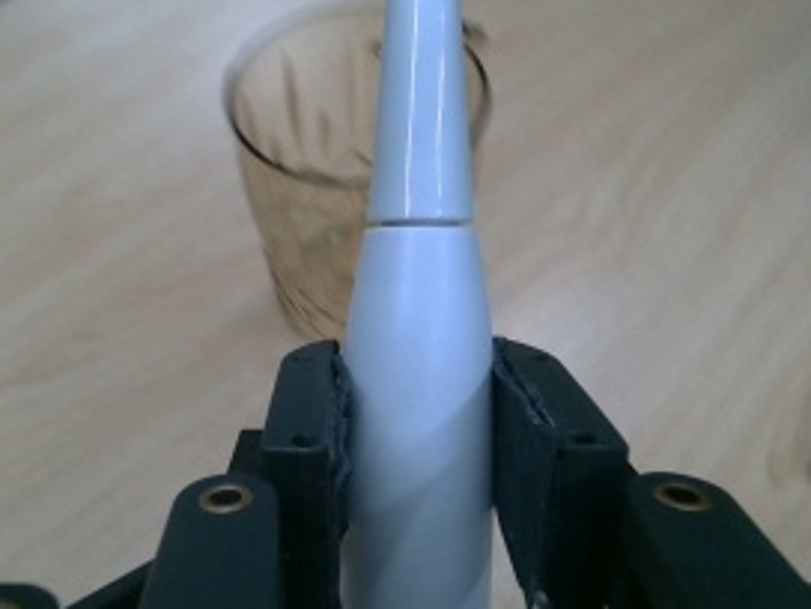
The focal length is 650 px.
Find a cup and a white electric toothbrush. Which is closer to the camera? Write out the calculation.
Cup: pixel (305, 79), depth ≈ 21.9 cm
White electric toothbrush: pixel (418, 326), depth ≈ 9.1 cm
Depths: 9.1 < 21.9
Answer: white electric toothbrush
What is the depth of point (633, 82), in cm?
33.3
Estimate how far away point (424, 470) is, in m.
0.092
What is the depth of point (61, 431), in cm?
24.7
